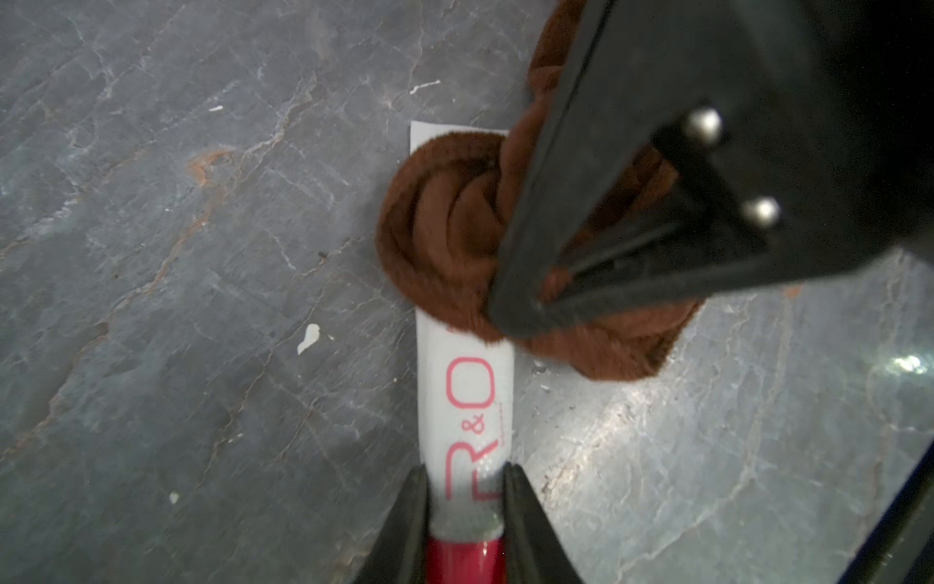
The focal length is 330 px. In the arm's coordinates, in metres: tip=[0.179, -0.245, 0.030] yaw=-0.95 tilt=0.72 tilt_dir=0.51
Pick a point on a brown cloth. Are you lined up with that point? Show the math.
Brown cloth: pixel (455, 187)
Spot straight below the gripper: (464, 479)
Gap right in the picture ≈ -0.004 m
Gap up in the picture ≈ 0.086 m
Picture right, in the arm's axes = (cos(yaw), sin(yaw)) = (cos(-0.95), sin(-0.95)) = (0.582, -0.813)
Picture up, in the arm's axes = (-sin(yaw), cos(yaw)) = (0.813, 0.582)
Move = gap right × picture right + gap up × picture up = -0.004 × (0.582, -0.813) + 0.086 × (0.813, 0.582) = (0.068, 0.053) m
New position = tip + move = (0.179, -0.245) + (0.068, 0.053) = (0.247, -0.192) m
Length of the move = √(0.068² + 0.053²) = 0.086 m
Lined up (within 0.02 m)? 0.086 ≥ 0.02, so no
